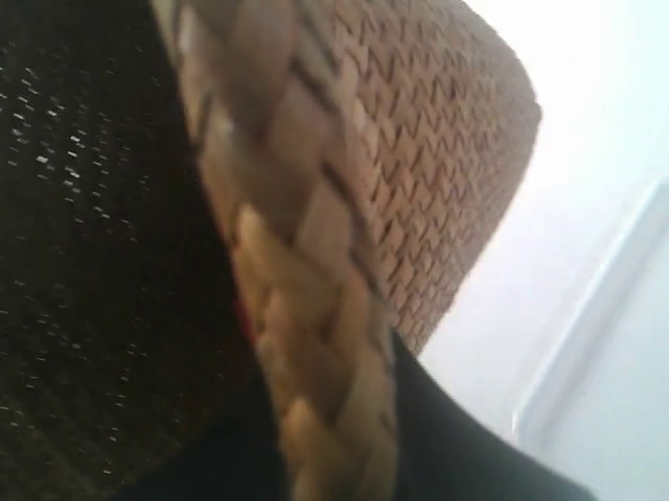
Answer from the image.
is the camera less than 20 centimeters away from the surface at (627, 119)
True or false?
false
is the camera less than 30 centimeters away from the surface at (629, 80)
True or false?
false
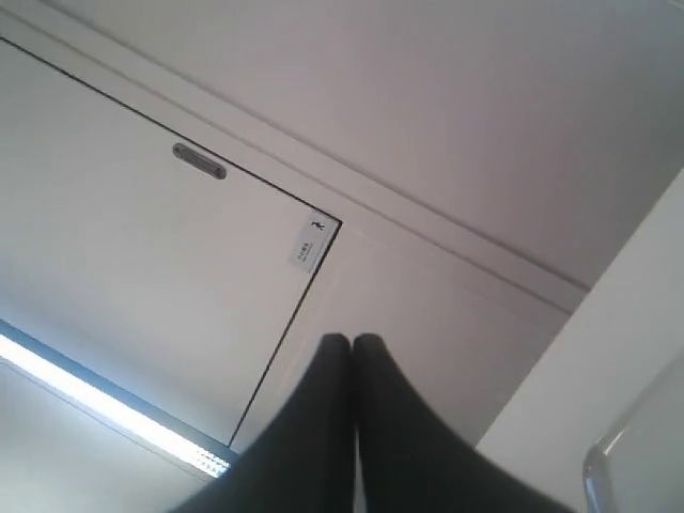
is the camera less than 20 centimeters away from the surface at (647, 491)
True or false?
false
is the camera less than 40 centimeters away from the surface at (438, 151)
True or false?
false
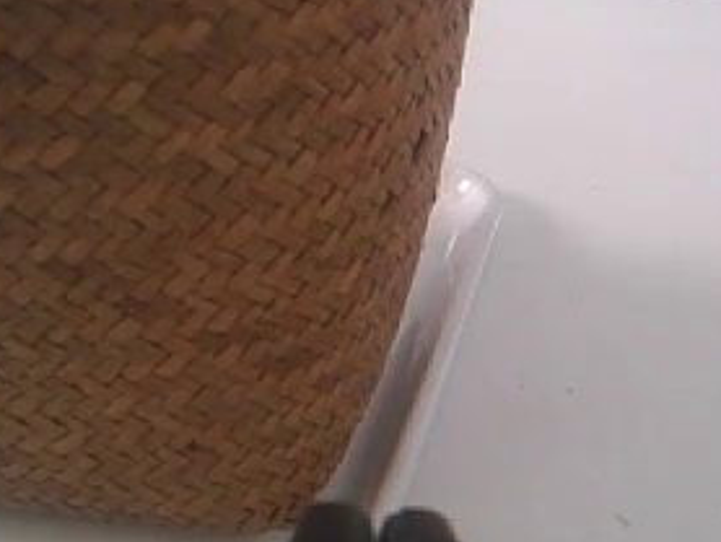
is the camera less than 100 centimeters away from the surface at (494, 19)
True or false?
true
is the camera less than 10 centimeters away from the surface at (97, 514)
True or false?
false
